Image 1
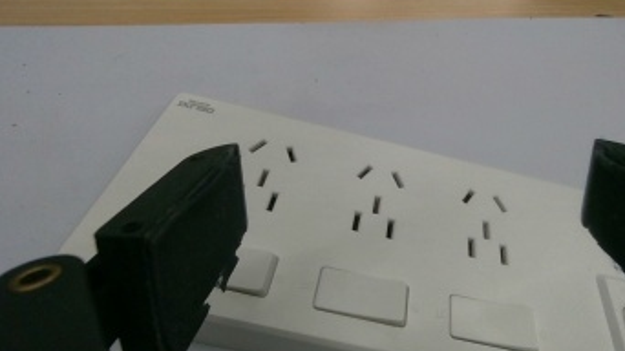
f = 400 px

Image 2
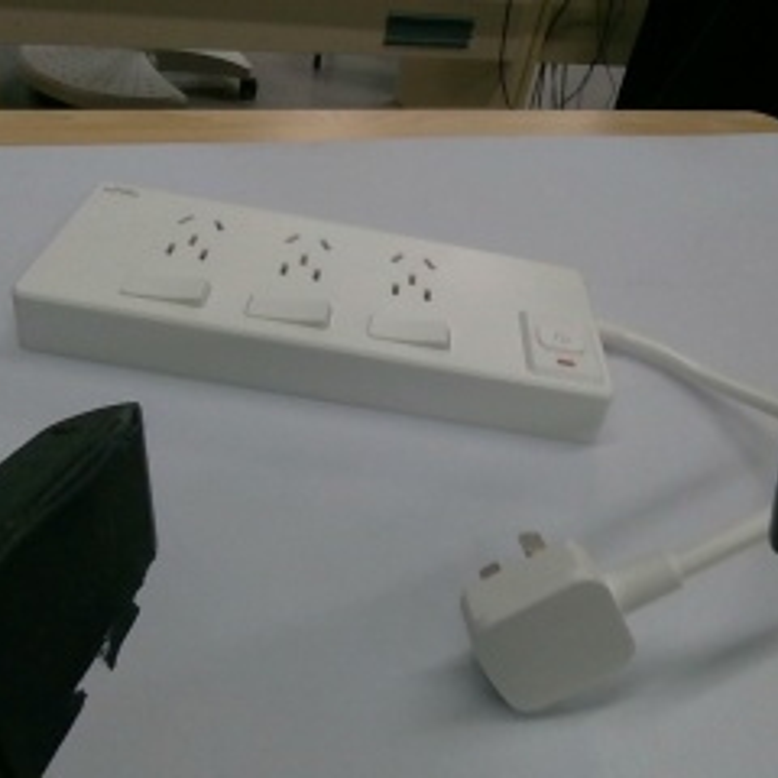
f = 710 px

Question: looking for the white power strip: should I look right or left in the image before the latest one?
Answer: Right.

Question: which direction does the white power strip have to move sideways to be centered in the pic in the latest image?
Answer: Right.

